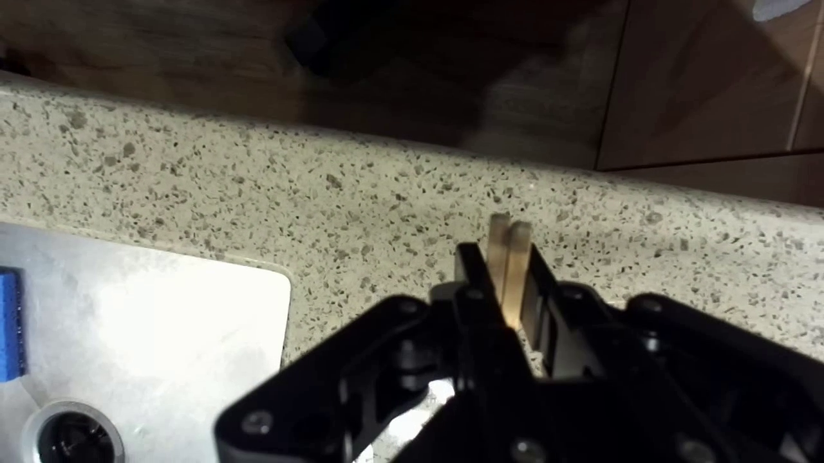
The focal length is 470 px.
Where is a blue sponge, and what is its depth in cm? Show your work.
Location: (9, 280)
Edge pixels: (11, 271), (11, 379)
Span in the image = 379 - 271 = 108 px
Physical span ≈ 11.3 cm
Distance = focal length · physical span / span in the image = 470 · 11.3 / 108 = 49.2 cm
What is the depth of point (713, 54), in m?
0.57
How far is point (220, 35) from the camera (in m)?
1.12
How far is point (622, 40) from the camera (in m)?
1.01
